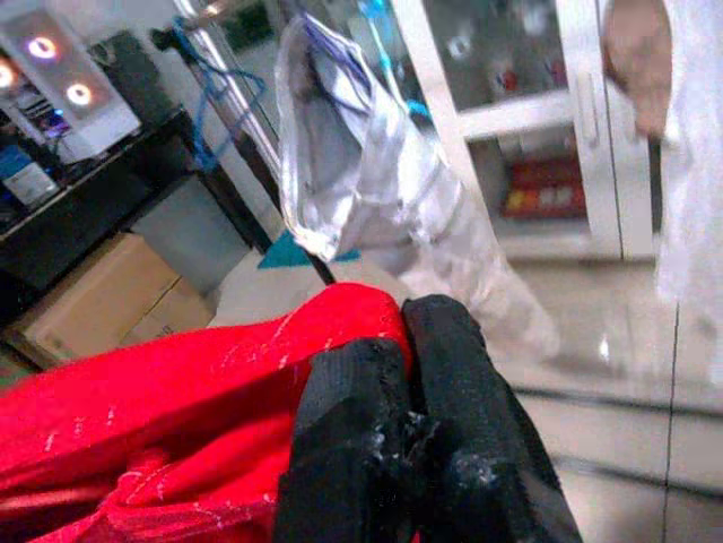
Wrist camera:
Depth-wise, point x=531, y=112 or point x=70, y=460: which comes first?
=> point x=70, y=460
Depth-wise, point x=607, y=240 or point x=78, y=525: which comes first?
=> point x=78, y=525
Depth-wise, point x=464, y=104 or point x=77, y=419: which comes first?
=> point x=77, y=419
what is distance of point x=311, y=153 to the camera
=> 63.8cm
